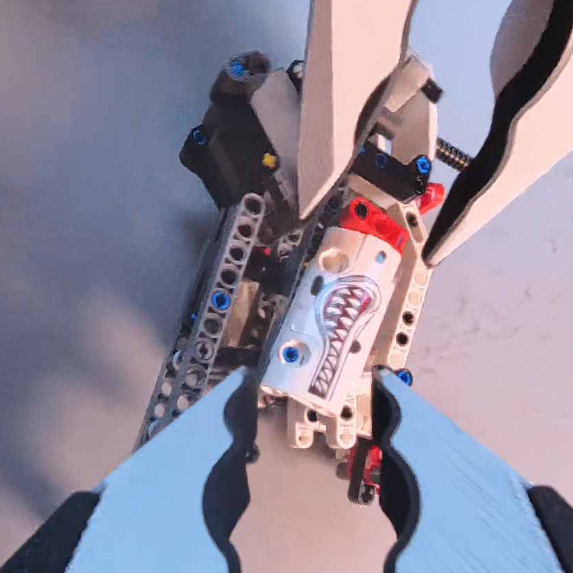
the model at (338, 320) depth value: 17 cm.
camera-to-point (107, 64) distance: 27 cm.
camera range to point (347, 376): 16 cm.
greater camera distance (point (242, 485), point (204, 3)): Point (204, 3).
